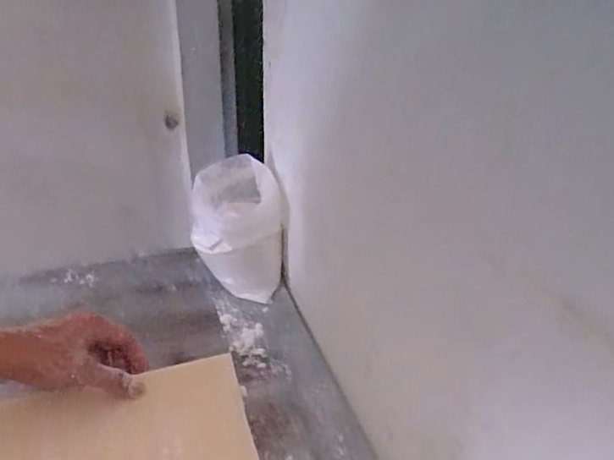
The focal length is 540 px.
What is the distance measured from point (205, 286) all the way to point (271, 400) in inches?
8.03

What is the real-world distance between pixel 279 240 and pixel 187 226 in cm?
89.2

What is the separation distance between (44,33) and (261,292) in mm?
940

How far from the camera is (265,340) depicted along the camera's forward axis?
1.988 ft

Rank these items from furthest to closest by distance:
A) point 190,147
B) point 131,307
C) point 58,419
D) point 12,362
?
point 190,147
point 131,307
point 58,419
point 12,362

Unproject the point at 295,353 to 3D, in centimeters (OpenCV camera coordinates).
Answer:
(-1.3, 13.5, 58.4)

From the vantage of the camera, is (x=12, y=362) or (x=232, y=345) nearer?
(x=12, y=362)

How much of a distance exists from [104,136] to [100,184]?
0.16 metres

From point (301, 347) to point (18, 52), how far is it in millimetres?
1125

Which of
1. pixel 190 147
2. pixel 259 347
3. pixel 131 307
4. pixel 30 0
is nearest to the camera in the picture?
pixel 259 347

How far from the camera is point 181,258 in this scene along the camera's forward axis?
29.22 inches

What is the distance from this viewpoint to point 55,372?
447 mm

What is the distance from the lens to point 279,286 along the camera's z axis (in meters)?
0.69

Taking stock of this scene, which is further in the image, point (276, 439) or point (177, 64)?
point (177, 64)

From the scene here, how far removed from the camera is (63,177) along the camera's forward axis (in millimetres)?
1589

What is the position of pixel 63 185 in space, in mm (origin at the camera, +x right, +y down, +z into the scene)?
(-724, -132, 1598)

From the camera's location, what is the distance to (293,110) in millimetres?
760

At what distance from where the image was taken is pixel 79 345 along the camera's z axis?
1.568ft

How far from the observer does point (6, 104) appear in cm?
143.8

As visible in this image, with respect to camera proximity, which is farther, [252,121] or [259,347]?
[252,121]

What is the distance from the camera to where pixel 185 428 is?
47.5 cm

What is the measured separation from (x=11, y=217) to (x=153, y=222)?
0.46 m

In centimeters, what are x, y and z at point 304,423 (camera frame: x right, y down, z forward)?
(-0.3, 18.5, 51.4)
